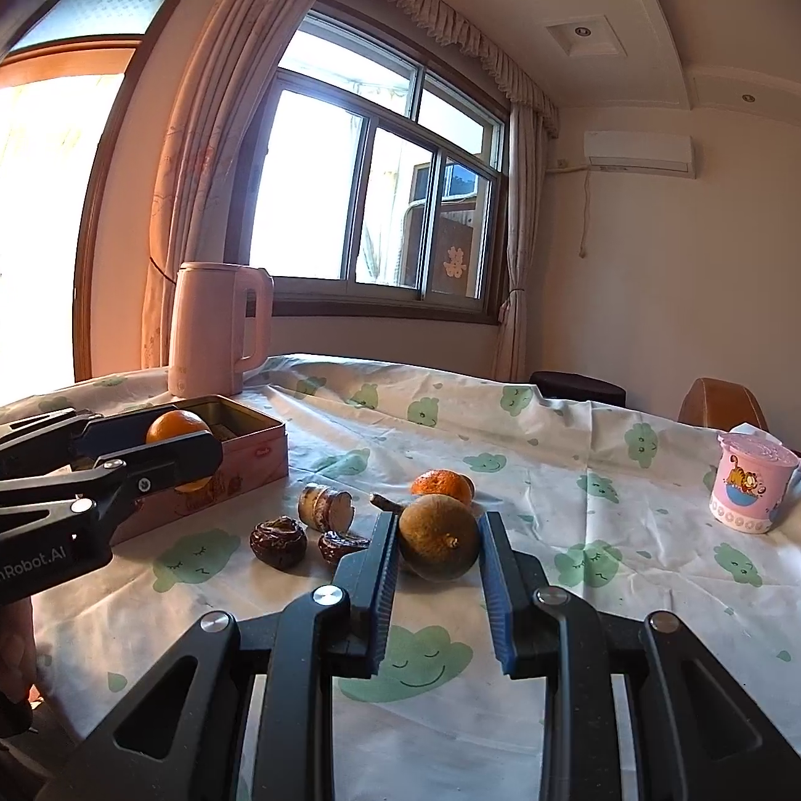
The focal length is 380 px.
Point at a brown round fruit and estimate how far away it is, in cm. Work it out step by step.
Location: (439, 529)
Edges: (439, 494), (439, 580)
Span in pixels = 580 − 494 = 86 px
Physical span ≈ 2.6 cm
Distance = focal length × physical span ÷ span in pixels = 380 × 2.6 ÷ 86 = 11.5 cm
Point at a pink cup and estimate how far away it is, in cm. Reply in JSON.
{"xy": [757, 468], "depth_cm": 26.7}
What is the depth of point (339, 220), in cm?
150.3
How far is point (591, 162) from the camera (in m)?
2.035
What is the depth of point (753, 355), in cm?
169.8
